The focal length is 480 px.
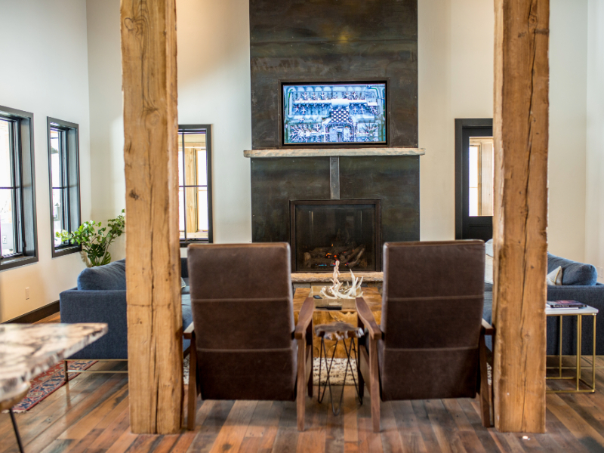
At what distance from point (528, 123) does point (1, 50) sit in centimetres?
461

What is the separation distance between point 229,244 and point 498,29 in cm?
171

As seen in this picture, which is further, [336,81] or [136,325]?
[336,81]

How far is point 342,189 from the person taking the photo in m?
5.85

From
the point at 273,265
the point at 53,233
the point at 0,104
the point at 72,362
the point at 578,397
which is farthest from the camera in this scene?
the point at 53,233

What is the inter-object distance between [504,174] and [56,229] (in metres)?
5.19

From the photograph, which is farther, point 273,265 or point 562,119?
point 562,119

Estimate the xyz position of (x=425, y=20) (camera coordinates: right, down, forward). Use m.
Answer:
(1.54, -2.58, 6.00)

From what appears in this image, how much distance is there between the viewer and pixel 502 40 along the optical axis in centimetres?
234

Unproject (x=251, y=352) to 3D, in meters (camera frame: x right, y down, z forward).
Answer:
(-0.25, 0.62, 2.41)

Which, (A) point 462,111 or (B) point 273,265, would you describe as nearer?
(B) point 273,265

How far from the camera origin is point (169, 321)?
2.51 meters

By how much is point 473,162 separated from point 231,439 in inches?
190

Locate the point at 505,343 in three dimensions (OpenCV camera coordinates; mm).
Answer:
(1035, 594, 2427)

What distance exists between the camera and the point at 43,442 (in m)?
2.50

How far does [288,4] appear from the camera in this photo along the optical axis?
5.82m

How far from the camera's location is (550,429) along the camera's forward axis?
2.49 m

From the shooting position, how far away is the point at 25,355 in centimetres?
145

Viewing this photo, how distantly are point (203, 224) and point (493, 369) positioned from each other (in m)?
4.59

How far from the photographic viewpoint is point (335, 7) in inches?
228

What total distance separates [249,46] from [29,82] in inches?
98.6

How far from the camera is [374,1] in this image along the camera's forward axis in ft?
18.9

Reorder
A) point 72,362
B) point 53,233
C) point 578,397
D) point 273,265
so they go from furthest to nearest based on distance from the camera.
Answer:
1. point 53,233
2. point 72,362
3. point 578,397
4. point 273,265
